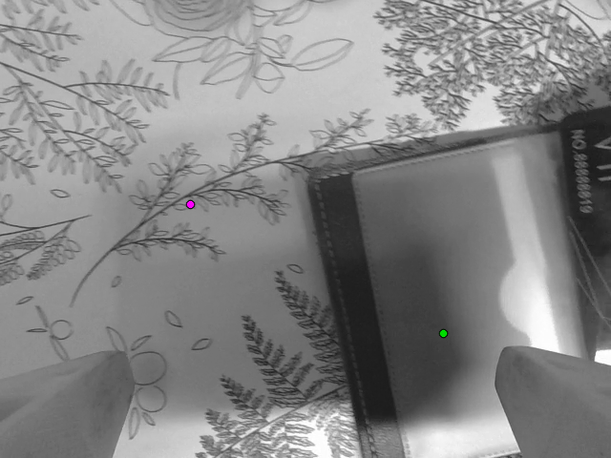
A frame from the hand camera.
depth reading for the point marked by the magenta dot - 120 mm
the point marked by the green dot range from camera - 120 mm
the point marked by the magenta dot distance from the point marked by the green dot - 92 mm
